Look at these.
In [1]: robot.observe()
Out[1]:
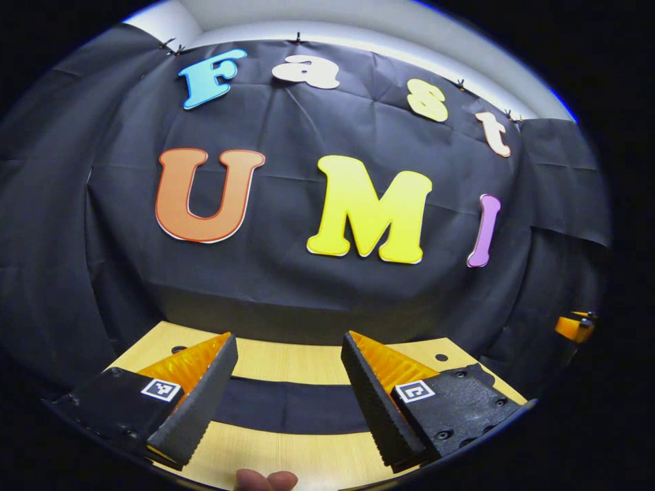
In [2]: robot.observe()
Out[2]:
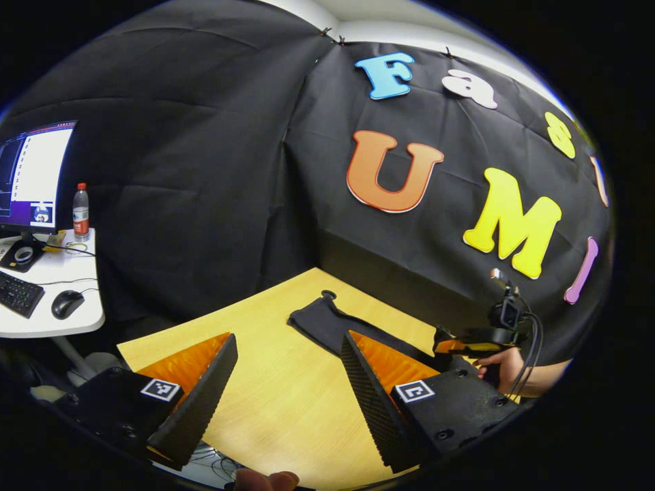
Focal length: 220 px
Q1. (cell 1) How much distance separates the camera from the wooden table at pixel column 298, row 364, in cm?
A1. 50.9 cm

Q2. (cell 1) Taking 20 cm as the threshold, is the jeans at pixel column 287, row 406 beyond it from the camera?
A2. yes

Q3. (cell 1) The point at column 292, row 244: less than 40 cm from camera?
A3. no

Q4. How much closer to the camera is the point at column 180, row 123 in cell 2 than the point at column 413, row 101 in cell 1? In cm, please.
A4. 12.6 cm

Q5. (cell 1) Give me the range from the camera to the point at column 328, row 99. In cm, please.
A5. 52.8 cm

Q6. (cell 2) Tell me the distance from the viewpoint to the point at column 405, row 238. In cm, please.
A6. 68.2 cm

